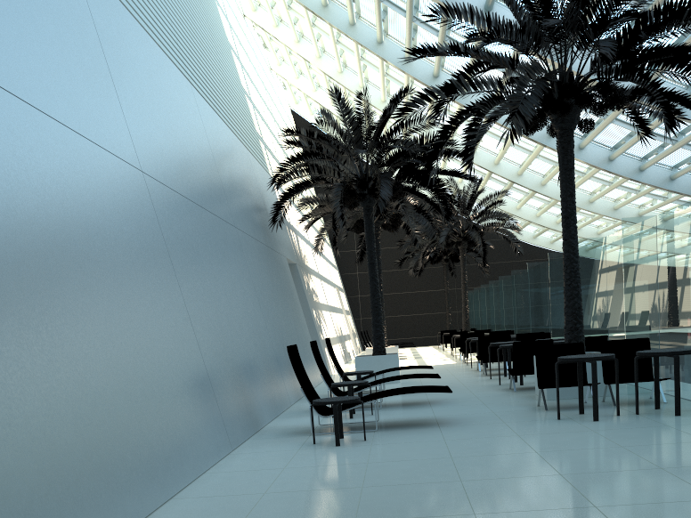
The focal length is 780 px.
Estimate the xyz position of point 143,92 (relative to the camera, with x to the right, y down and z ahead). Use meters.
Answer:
(-2.53, -2.04, 10.54)

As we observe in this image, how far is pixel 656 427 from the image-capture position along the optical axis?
8.21 meters

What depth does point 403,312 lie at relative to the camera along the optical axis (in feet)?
140

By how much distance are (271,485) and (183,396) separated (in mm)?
1560

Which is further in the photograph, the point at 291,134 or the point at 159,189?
the point at 291,134

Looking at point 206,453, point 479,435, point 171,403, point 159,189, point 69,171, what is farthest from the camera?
point 159,189

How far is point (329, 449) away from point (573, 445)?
104 inches

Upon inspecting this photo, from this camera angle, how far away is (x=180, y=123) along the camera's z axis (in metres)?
12.3

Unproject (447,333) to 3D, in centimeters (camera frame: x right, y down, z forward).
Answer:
(442, 319, 3369)

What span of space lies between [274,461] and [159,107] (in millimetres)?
5536

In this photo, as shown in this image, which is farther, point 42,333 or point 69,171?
point 69,171

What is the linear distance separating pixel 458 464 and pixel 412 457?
68 centimetres

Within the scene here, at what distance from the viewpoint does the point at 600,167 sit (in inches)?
943

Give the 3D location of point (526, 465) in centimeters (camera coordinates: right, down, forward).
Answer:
(160, 180, 660)

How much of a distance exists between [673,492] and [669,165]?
2051 centimetres

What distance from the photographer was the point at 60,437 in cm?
484

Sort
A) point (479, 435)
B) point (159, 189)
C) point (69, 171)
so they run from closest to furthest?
1. point (69, 171)
2. point (479, 435)
3. point (159, 189)

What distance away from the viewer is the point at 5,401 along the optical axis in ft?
14.4

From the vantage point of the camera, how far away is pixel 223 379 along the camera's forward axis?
9543 millimetres

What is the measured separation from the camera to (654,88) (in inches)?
438

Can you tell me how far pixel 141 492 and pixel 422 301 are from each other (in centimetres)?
3733

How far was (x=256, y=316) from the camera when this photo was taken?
43.6 ft
